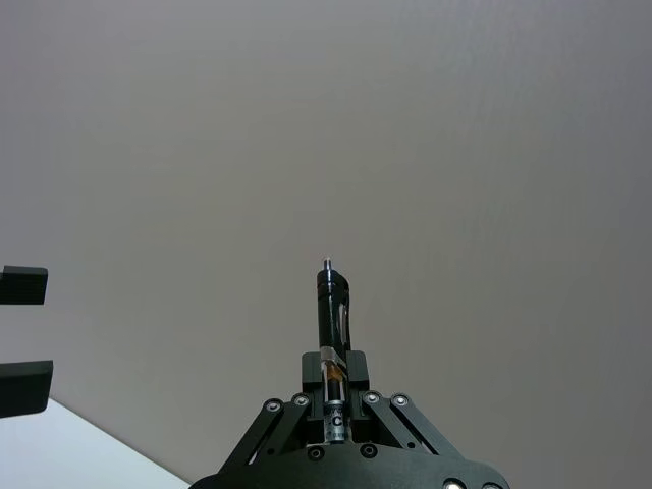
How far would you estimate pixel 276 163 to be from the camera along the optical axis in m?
0.33

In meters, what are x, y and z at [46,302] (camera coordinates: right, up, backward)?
(-0.298, -0.062, -0.428)

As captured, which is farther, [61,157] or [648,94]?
[61,157]

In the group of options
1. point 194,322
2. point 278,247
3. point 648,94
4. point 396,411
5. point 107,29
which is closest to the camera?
point 396,411

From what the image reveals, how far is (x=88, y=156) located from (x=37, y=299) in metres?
0.26

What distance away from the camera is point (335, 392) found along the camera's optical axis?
0.470 ft

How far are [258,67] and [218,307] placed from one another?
0.21m

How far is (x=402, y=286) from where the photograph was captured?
0.29 m

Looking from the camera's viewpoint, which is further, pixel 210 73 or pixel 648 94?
pixel 210 73

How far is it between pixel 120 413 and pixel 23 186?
0.28 m

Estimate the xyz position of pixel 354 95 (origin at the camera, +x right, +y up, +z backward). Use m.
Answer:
(0.023, 0.115, -0.308)

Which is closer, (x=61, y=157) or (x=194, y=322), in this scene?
(x=194, y=322)

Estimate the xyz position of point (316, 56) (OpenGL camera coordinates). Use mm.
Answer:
(-6, 152, -321)

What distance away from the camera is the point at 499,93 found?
267 millimetres

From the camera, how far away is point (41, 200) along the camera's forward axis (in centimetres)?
43.9

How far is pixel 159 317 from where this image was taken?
0.37 meters

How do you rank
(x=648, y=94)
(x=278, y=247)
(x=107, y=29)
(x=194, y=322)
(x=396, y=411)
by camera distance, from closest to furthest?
(x=396, y=411), (x=648, y=94), (x=278, y=247), (x=194, y=322), (x=107, y=29)

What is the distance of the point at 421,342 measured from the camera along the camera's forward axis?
0.28m

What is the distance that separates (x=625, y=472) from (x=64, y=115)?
567 millimetres

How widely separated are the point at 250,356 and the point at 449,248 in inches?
7.20

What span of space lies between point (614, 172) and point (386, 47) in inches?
6.93

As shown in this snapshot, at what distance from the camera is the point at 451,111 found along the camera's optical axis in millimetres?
279

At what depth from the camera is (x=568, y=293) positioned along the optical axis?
0.25m
